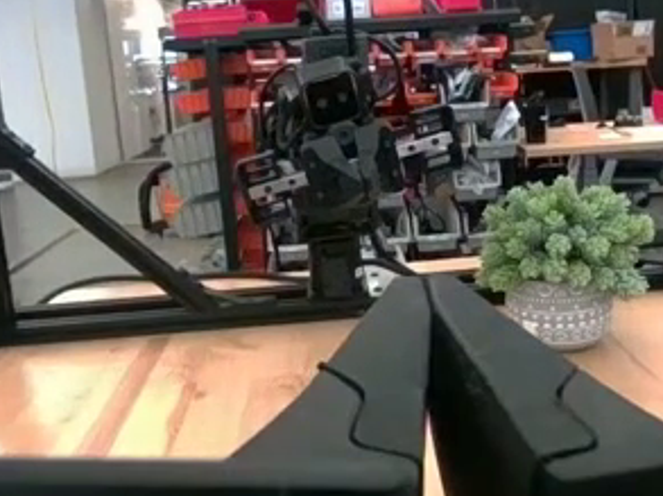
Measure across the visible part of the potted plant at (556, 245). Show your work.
True span ~ 12.1 cm
Opposite edges: (505, 199), (614, 298)
Apparent span = sqrt((614 - 505)**2 + (298 - 199)**2) = 147 px
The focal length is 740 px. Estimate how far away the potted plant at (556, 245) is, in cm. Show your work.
Depth = focal length * true span / apparent span = 740 * 12.1 / 147 = 60.9 cm
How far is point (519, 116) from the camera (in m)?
2.26
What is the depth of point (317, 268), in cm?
76.5
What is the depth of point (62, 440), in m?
0.55
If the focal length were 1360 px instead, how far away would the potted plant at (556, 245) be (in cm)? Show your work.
Depth = focal length * true span / apparent span = 1360 * 12.1 / 147 = 111.9 cm
